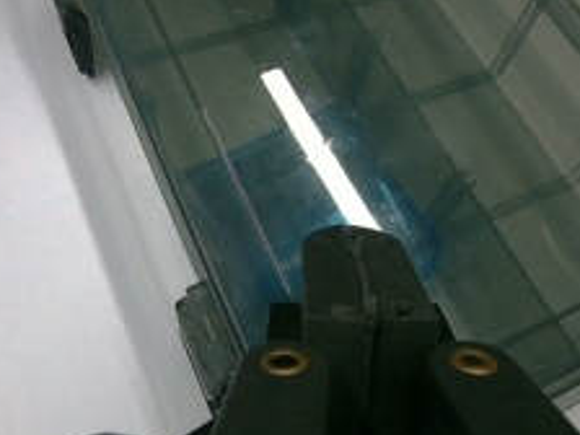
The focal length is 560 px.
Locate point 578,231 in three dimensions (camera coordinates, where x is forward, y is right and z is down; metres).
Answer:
(0.179, 0.093, 0.005)

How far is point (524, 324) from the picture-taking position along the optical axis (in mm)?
162

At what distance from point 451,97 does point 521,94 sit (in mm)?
25

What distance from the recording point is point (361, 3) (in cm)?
21.6

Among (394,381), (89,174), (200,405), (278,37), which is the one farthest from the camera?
(278,37)

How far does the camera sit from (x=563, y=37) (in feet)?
0.57

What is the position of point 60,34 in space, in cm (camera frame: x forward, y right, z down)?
(19.6, -7.8, -6.2)

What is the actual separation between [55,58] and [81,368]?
106 mm

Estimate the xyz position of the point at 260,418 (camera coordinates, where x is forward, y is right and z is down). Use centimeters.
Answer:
(6.1, -0.3, 2.2)

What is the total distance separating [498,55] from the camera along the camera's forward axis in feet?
0.67

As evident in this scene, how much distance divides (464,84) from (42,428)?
0.565 ft

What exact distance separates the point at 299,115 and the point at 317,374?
0.13 meters

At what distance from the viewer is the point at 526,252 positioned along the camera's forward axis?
0.17m

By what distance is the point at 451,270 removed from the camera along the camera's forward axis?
16.2 cm

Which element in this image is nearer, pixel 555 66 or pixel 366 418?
pixel 366 418

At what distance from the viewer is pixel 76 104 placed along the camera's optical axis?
0.18m

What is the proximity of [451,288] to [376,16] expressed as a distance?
11.0cm

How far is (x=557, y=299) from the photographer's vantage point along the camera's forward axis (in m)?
0.17

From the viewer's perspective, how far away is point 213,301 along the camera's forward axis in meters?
0.11

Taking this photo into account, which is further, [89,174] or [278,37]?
[278,37]

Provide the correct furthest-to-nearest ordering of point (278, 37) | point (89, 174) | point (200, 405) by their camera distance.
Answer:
1. point (278, 37)
2. point (89, 174)
3. point (200, 405)

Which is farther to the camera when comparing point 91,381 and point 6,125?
point 6,125

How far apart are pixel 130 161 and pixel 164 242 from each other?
0.03 meters
